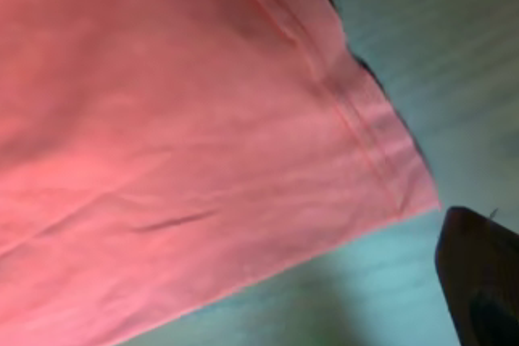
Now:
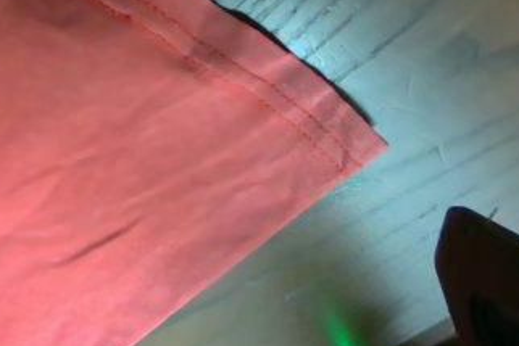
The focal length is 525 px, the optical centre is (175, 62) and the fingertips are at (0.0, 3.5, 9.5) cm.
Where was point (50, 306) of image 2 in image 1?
[113, 266]
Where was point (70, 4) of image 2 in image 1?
[255, 20]
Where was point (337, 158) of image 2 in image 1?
[397, 201]
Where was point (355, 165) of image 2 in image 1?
[409, 212]
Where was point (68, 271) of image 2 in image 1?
[142, 238]
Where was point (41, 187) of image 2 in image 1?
[155, 159]
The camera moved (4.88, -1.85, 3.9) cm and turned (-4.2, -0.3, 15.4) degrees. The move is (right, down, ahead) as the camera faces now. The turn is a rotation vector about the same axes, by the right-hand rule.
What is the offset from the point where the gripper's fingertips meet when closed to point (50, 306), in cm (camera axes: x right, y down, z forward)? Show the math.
Same point in image 1: (113, 266)
Lens distortion: small
Without the rotation = (113, 266) rotated by (4.2, 0.3, -15.4) degrees = (167, 232)
Disparity in x = 167 - 50 = 117 px
Pixels from centre = 167 - 175 = -8 px
Depth = (focal length * move right - pixels from centre * move ahead) / disparity = (525 * 4.88 - (-8) * 3.9) / 117 = (2562 - (-31.2)) / 117 = 2593.2 / 117 = 22.2 cm
Right of the camera = (x - centre x) * depth / focal length = (50 - 175) * 22.2 / 525 = -5.3 cm
Down from the camera = (y - centre y) * depth / focal length = (306 - 62) * 22.2 / 525 = 10.3 cm
Offset = (right, down, depth) - fingertips = (-5.3, 10.3, 22.2) - (0.0, 3.5, 9.5) = (-5.3, 6.8, 12.7) cm
Would the fingertips close on that exact spot? no
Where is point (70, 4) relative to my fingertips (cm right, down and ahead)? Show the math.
Same point in image 1: (255, 20)
Lens distortion: small
Without the rotation = (255, 20) rotated by (4.2, 0.3, -15.4) degrees = (239, -39)
Disparity in x = 239 - 70 = 169 px
Pixels from centre = 239 - 175 = 64 px
Depth = (focal length * move right - pixels from centre * move ahead) / disparity = (525 * 4.88 - 64 * 3.9) / 169 = (2562 - 249.6) / 169 = 2312.4 / 169 = 13.7 cm
Right of the camera = (x - centre x) * depth / focal length = (70 - 175) * 13.7 / 525 = -2.7 cm
Down from the camera = (y - centre y) * depth / focal length = (4 - 62) * 13.7 / 525 = -1.5 cm
Offset = (right, down, depth) - fingertips = (-2.7, -1.5, 13.7) - (0.0, 3.5, 9.5) = (-2.7, -5.0, 4.2) cm
Would the fingertips close on that exact spot? no
